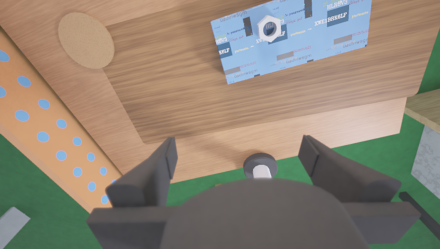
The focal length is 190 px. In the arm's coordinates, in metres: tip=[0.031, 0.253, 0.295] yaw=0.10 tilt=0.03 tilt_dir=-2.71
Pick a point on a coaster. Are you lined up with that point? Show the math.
Coaster: at (86, 40)
Spot straight below the gripper: (228, 57)
Gap right in the image ≈ -0.262 m
Gap up in the image ≈ 0.023 m
Image right, in the arm's axes = (cos(yaw), sin(yaw)) = (cos(0.10), sin(0.10)) = (0.995, 0.100)
Image up, in the arm's axes = (-sin(yaw), cos(yaw)) = (-0.100, 0.995)
Move = gap right × image right + gap up × image up = -0.262 × (0.995, 0.100) + 0.023 × (-0.100, 0.995) = (-0.263, -0.003) m
Goal = tip + move = (0.031, 0.253) + (-0.263, -0.003) = (-0.232, 0.250) m
Length of the move = √((-0.263)² + (-0.003)²) = 0.263 m
Lined up (within 0.02 m)? 0.263 ≥ 0.02, so no
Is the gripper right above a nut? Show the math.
Nut: at (275, 31)
Spot straight below the gripper: (228, 57)
Gap right in the image ≈ 0.072 m
Gap up in the image ≈ 0.042 m
Image right, in the arm's axes = (cos(yaw), sin(yaw)) = (cos(0.10), sin(0.10)) = (0.995, 0.100)
Image up, in the arm's axes = (-sin(yaw), cos(yaw)) = (-0.100, 0.995)
Move = gap right × image right + gap up × image up = 0.072 × (0.995, 0.100) + 0.042 × (-0.100, 0.995) = (0.067, 0.049) m
Goal = tip + move = (0.031, 0.253) + (0.067, 0.049) = (0.098, 0.302) m
Length of the move = √(0.067² + 0.049²) = 0.083 m
Lined up (within 0.02 m)? 0.083 ≥ 0.02, so no
